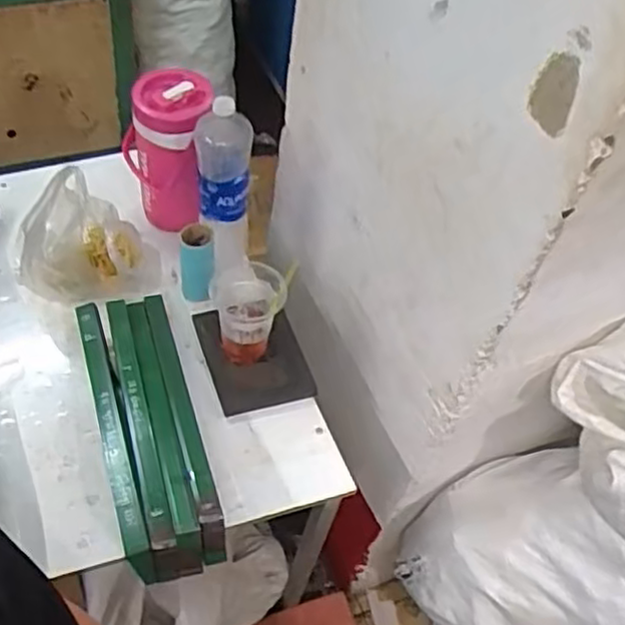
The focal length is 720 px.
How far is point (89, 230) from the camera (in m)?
1.123
